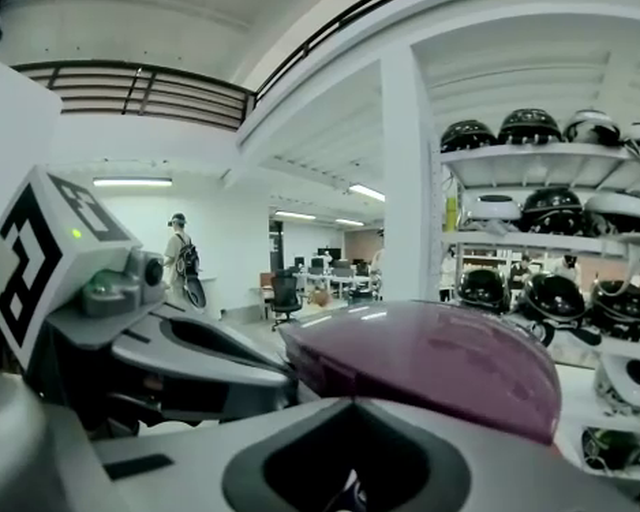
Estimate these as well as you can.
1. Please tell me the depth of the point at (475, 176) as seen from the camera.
1.06m
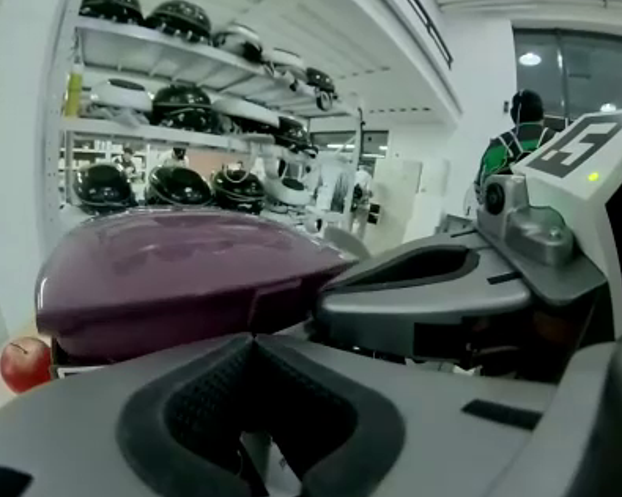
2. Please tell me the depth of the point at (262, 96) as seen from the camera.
1.51m
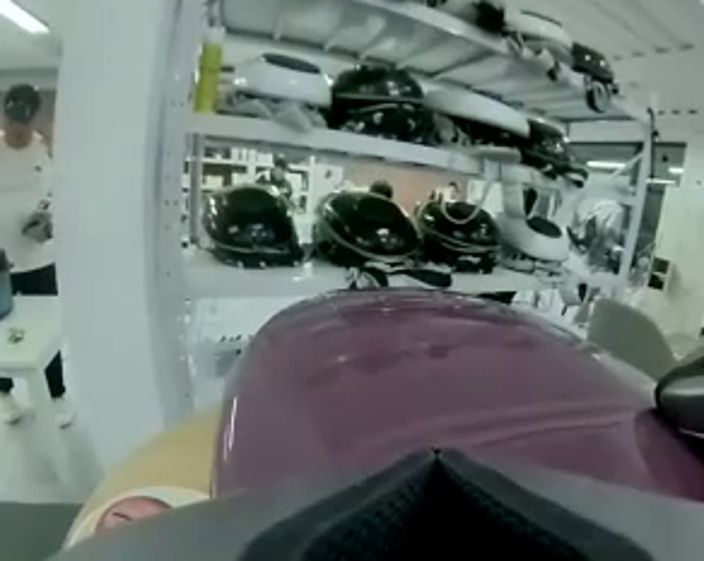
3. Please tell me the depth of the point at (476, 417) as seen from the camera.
0.12m
